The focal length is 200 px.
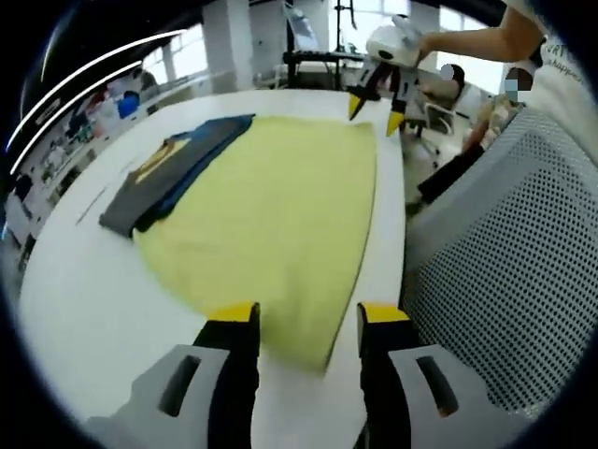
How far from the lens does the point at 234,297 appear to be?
0.135 m

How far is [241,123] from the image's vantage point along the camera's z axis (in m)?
0.344

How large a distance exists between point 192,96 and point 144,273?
300.6 cm

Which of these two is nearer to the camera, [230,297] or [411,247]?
[230,297]

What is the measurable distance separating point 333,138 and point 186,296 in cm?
28.6

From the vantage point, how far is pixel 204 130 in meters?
0.352

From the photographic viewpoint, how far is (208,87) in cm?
225.7

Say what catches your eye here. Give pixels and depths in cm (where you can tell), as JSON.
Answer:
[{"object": "white round-edged table", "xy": [75, 281]}, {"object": "large pale yellow cloth template", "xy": [271, 196], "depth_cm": 20.7}, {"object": "yellow collar", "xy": [149, 167], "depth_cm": 27.7}]

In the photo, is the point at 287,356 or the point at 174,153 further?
the point at 174,153

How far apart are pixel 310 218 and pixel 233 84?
4.035 meters

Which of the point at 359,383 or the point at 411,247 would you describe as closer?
the point at 359,383

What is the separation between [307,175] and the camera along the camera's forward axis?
9.03 inches

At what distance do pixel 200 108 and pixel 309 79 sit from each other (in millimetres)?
1580

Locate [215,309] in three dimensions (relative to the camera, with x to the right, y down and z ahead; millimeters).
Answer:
(-70, 67, 128)

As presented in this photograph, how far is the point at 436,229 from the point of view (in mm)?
145

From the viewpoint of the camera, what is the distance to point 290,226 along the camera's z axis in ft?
0.589

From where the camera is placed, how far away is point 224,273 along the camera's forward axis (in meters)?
0.149

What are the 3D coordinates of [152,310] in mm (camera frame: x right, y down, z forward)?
(-138, 80, 122)
